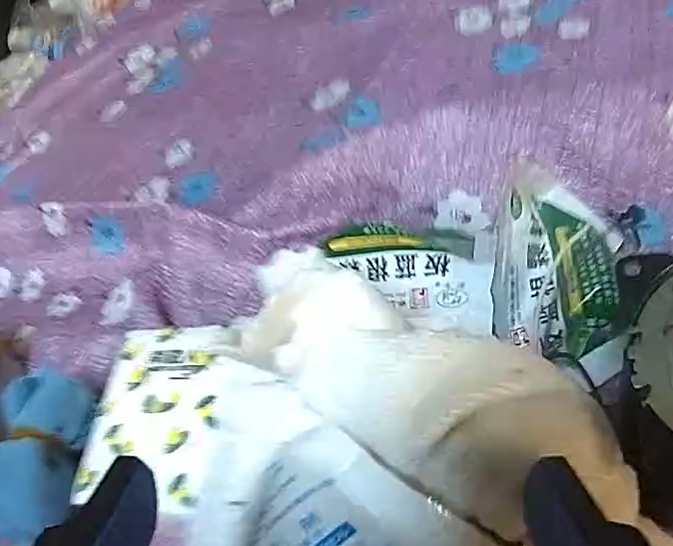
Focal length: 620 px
If you measured from the camera, would the spot at x=189, y=36 or the spot at x=427, y=435 be closer? The spot at x=427, y=435
Which is at a greater distance from the camera, the spot at x=114, y=337 or the spot at x=240, y=136? The spot at x=240, y=136
Estimate the distance from the camera to the spot at x=215, y=430. Give it in millimeters. 187 millimeters
Of the spot at x=570, y=257 and the spot at x=34, y=242, is the latter farther from the camera? Answer yes or no. Yes
